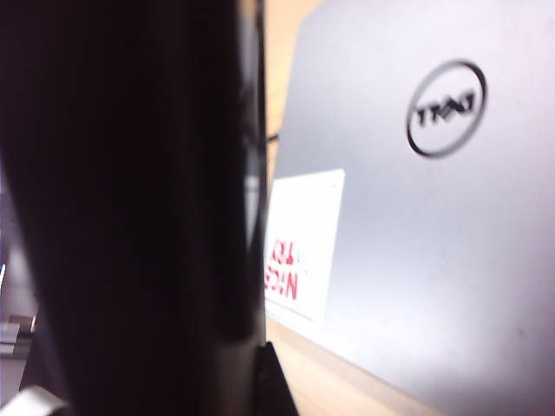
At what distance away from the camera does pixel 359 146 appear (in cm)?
21.2

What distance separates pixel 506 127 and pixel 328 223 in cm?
10.7

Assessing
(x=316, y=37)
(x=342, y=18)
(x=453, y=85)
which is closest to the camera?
(x=453, y=85)

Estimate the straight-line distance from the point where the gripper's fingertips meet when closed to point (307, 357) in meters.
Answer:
0.17

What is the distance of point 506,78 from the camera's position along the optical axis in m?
0.14

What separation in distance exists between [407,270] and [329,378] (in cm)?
9.7

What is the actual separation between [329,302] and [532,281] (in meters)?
0.11

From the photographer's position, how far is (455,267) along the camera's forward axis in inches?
5.71

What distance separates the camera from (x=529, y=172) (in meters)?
0.13

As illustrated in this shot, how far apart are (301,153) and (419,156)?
4.33 inches

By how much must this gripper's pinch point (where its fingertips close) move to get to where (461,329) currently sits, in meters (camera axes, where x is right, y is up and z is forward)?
(0.071, -0.006, 0.042)

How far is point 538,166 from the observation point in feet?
0.41

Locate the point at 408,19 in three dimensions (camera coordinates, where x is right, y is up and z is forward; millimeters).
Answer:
(62, 93, 196)

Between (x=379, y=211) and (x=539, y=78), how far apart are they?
82mm

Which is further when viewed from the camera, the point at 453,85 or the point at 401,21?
the point at 401,21

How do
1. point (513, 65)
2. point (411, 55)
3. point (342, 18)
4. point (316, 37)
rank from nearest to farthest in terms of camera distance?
point (513, 65) → point (411, 55) → point (342, 18) → point (316, 37)

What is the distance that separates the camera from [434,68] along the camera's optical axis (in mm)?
174

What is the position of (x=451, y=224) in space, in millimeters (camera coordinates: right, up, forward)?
(64, -7, 150)

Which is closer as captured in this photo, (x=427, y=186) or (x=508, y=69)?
(x=508, y=69)

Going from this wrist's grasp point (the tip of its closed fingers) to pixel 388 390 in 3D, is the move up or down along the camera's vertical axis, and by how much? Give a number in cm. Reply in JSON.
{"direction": "down", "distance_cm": 4.9}

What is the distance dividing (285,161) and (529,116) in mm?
177

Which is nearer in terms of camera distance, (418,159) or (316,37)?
(418,159)

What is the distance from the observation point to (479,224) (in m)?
0.14

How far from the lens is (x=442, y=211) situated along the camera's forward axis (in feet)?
0.51

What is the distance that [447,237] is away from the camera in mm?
151

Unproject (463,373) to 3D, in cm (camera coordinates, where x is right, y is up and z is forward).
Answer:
(6.1, -5.7, 13.5)
